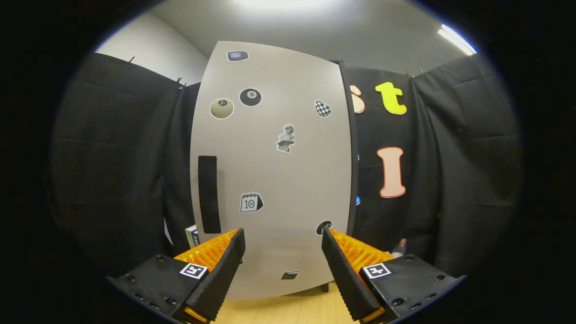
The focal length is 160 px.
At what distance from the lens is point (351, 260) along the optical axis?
0.279ft

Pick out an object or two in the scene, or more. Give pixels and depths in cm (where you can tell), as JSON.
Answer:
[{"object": "shoe cabinet", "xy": [271, 170]}, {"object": "small box", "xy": [192, 236], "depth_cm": 50.0}, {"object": "dark upright handle", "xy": [209, 194]}, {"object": "bottle", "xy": [399, 247], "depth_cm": 44.5}, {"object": "pale wooden floor", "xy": [283, 316]}]

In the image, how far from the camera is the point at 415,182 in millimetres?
685

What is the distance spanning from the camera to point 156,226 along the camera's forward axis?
702 millimetres

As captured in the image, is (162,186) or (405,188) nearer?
(405,188)

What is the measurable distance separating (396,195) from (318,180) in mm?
660

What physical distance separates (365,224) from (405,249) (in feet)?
0.953

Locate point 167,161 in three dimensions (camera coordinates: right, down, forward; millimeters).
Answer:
(-797, -16, 860)

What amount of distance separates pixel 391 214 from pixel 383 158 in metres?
0.349

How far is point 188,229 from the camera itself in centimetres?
52.3

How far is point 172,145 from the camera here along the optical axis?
0.876m

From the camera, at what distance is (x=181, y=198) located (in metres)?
0.823

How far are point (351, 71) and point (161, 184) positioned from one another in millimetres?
1492

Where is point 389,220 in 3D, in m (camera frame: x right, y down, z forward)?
(0.545, 0.352, 0.690)

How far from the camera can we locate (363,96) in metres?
0.783

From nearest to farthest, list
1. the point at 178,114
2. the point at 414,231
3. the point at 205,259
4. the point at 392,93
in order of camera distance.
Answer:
the point at 205,259
the point at 414,231
the point at 392,93
the point at 178,114

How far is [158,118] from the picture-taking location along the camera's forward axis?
32.32 inches

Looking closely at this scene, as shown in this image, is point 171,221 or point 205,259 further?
point 171,221
